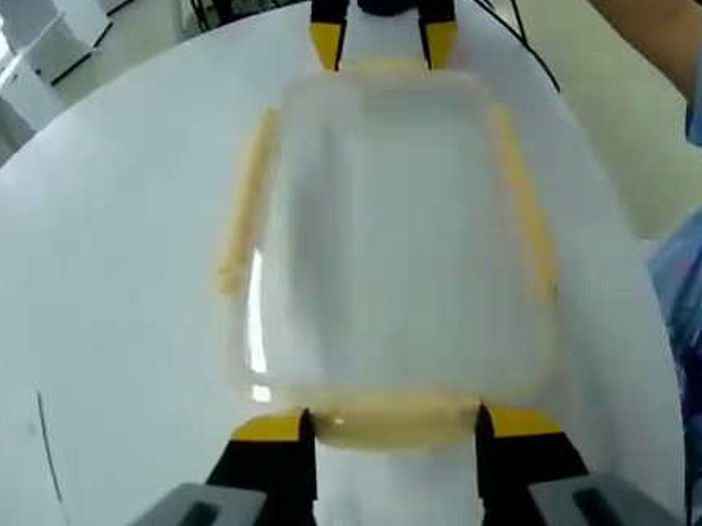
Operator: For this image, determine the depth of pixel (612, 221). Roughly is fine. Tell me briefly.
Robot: 0.18 m.
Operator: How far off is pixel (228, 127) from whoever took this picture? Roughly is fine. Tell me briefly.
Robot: Around 0.26 m.
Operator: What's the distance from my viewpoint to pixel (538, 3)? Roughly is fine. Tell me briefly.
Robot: Maybe 1.31 m.
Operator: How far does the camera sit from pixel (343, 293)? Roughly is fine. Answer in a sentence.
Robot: Pixel (343, 293) sits about 0.20 m away.
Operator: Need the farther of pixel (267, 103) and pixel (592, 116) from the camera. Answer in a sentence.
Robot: Pixel (592, 116), it's more distant.
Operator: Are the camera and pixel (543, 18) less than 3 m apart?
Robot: yes
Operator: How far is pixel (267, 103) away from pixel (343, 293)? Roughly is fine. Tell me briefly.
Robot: Looks like 0.18 m.
